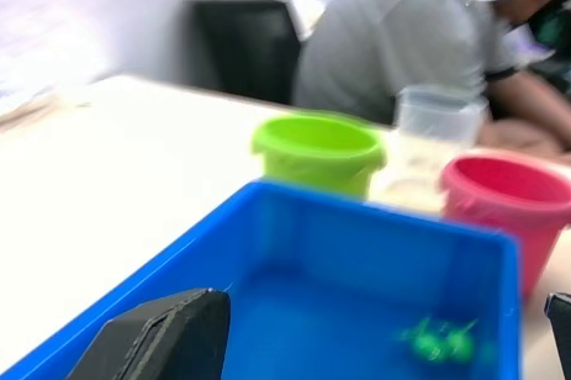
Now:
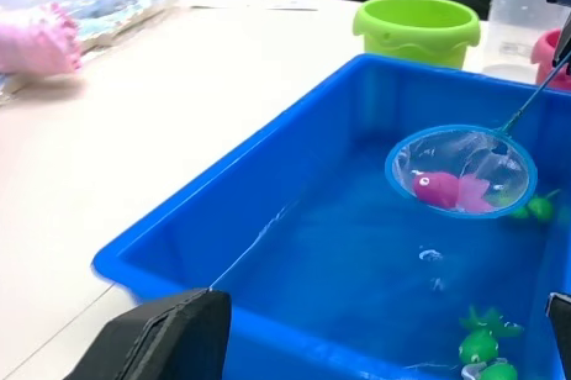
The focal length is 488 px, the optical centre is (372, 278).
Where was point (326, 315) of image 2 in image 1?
out of view
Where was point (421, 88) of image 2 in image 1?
[324, 218]
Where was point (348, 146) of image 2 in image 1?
[241, 281]
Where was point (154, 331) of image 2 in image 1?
on the gripper
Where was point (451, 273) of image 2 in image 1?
out of view
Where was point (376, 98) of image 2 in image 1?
[274, 227]
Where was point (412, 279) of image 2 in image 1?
out of view
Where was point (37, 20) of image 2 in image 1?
out of view
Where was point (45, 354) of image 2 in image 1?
out of view
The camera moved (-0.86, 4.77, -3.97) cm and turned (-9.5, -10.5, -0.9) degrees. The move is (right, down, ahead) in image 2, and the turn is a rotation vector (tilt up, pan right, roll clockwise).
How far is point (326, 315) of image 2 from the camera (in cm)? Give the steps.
In image 1: out of view, so can't triangulate
Depth by eye ≈ 26.5 cm
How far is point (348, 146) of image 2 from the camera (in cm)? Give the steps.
In image 1: (241, 281)
Lens distortion: small
Without the rotation = (241, 281) rotated by (9.5, 10.5, 0.9) degrees = (333, 199)
Shift in y = 199 − 146 = 53 px
Pixels from centre = 199 − 278 = -79 px
Depth = (focal length × move down − pixels from centre × move ahead) ÷ shift = (488 × 4.77 − (-79) × (-3.97)) ÷ 53 = (2327.76 − 313.63) ÷ 53 = 2014.13 ÷ 53 = 38.0 cm
